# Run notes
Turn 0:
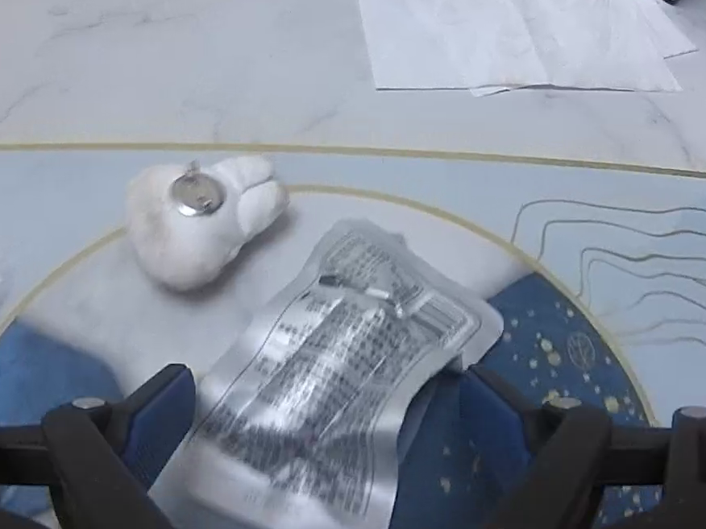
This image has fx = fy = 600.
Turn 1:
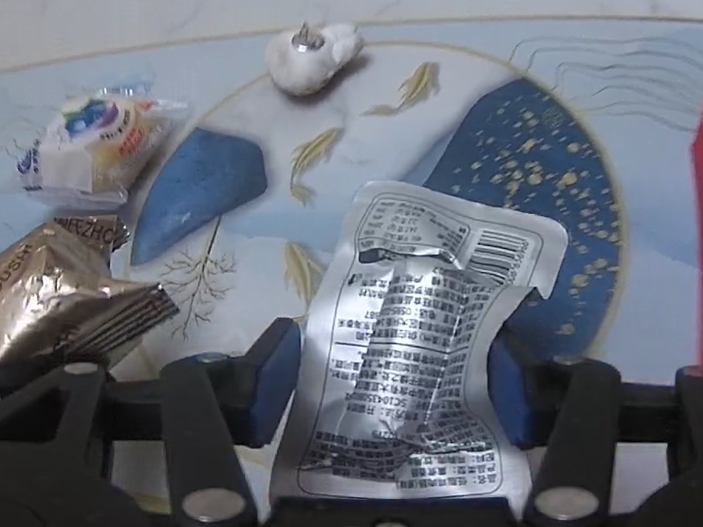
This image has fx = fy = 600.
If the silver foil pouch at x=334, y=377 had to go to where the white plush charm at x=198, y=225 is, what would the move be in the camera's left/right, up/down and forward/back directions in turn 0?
4.4 cm left, 4.5 cm up, 2.0 cm forward

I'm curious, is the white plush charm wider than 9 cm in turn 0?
no

